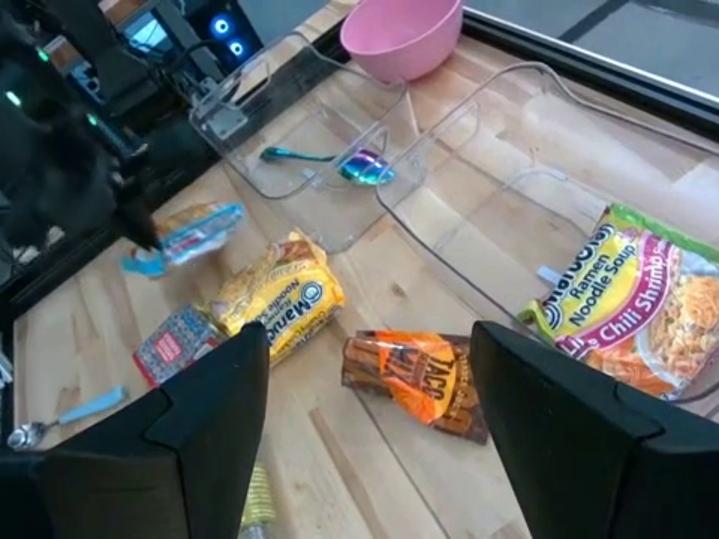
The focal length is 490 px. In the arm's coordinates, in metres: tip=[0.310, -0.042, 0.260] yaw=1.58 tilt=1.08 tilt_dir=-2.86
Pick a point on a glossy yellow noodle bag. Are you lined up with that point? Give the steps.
Glossy yellow noodle bag: pixel (274, 294)
Going straight down, the gripper lands at: (551, 534)
Error right in the image ≈ -0.184 m
Error up in the image ≈ 0.205 m
Image right, in the arm's axes = (cos(yaw), sin(yaw)) = (cos(1.58), sin(1.58)) = (-0.009, 1.000)
Image up, in the arm's axes = (-sin(yaw), cos(yaw)) = (-1.000, -0.009)
Move = error right × image right + error up × image up = -0.184 × (-0.009, 1.000) + 0.205 × (-1.000, -0.009) = (-0.203, -0.186) m
Target = tip + move = (0.310, -0.042) + (-0.203, -0.186) = (0.107, -0.228) m
Distance to move = √((-0.203)² + (-0.186)²) = 0.275 m
Lined up (within 0.02 m)? 0.275 ≥ 0.02, so no
